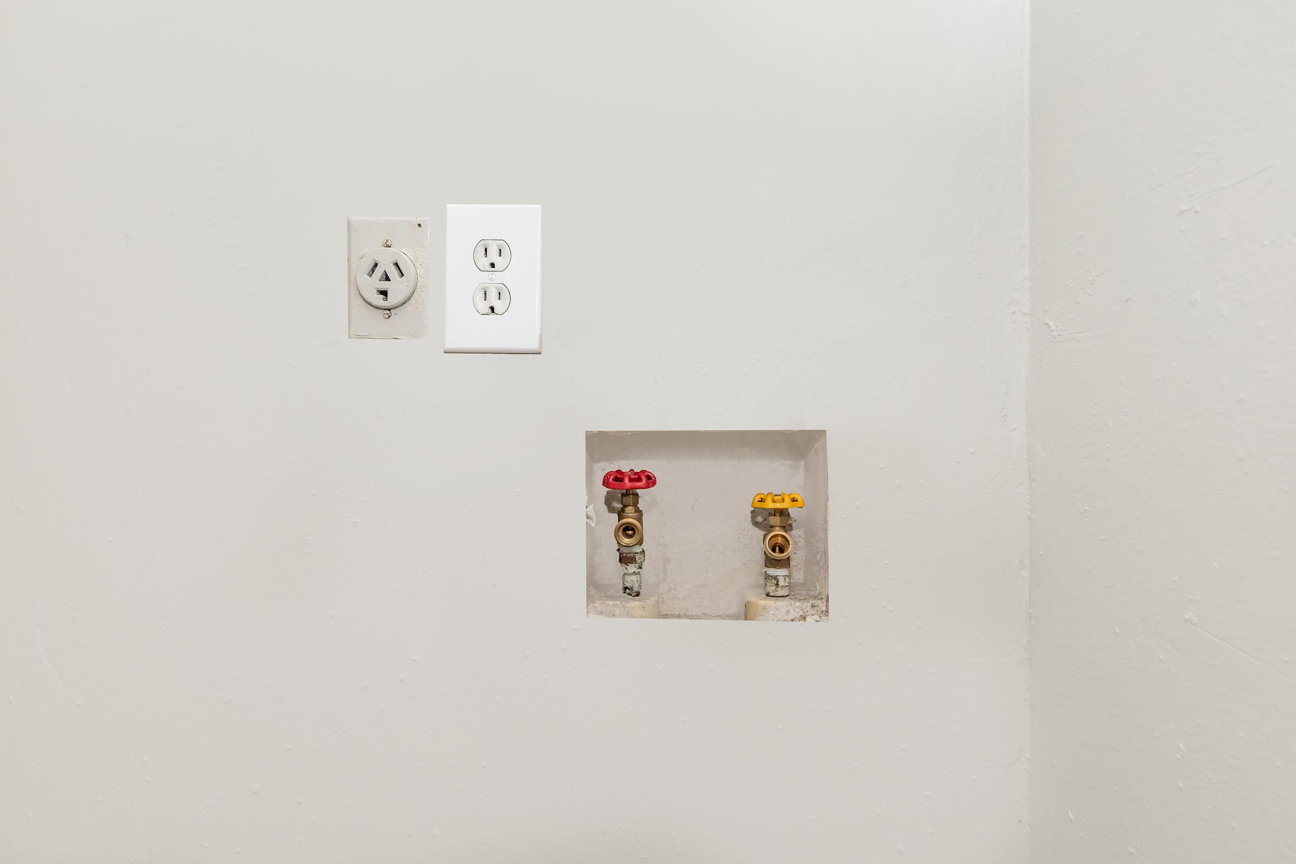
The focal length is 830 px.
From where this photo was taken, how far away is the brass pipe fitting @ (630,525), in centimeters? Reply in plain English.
About 75.5 cm.
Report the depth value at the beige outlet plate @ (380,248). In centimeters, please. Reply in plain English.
Maybe 76.0 cm.
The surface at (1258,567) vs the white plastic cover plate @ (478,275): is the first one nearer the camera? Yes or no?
yes
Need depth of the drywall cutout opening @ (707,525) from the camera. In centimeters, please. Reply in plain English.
The depth is 78.0 cm.
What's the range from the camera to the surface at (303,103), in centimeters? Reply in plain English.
Its depth is about 76.6 cm.
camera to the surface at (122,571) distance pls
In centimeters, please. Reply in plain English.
Approximately 77.1 cm.
